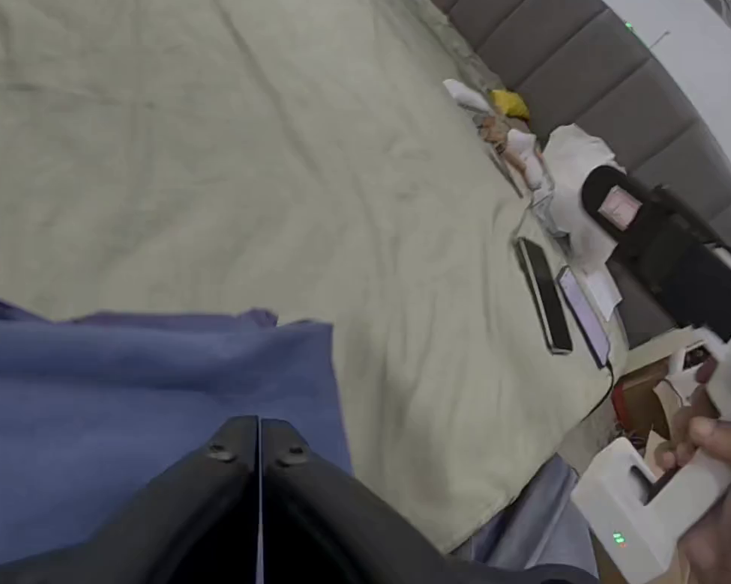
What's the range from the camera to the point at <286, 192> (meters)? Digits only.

0.322

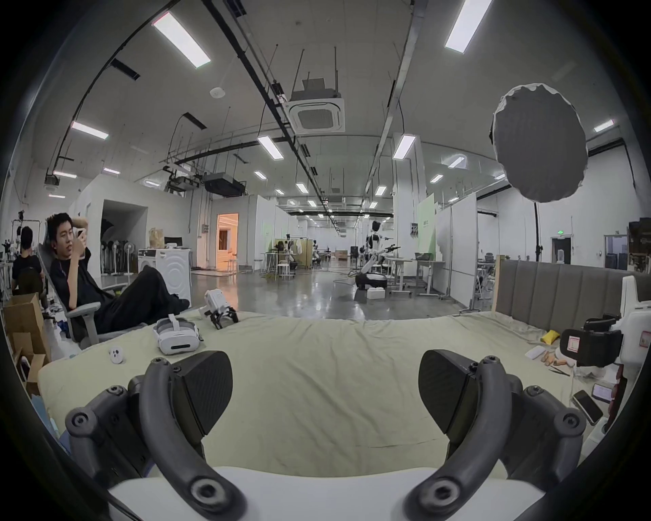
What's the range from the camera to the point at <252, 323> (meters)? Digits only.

0.914

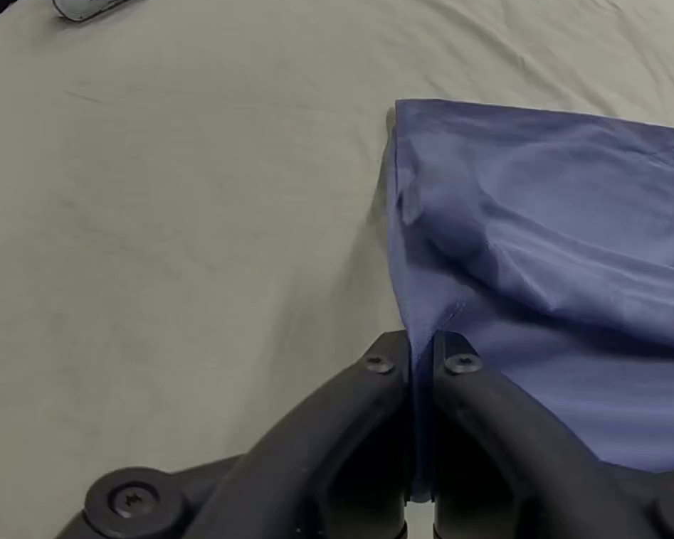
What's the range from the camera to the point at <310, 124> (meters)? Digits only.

0.306

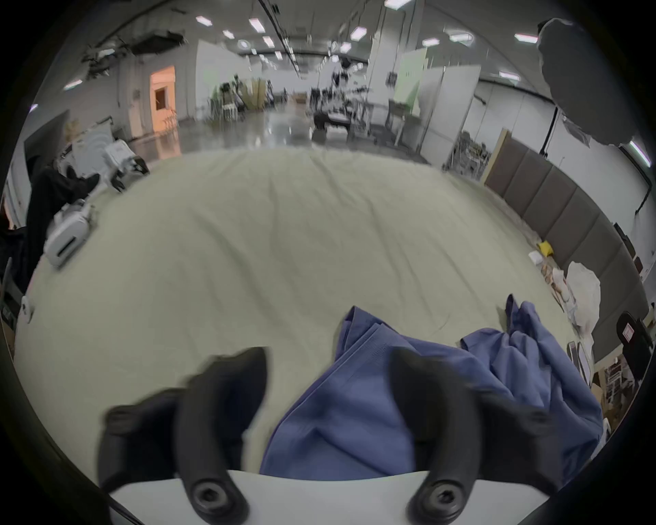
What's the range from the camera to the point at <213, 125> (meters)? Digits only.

3.480

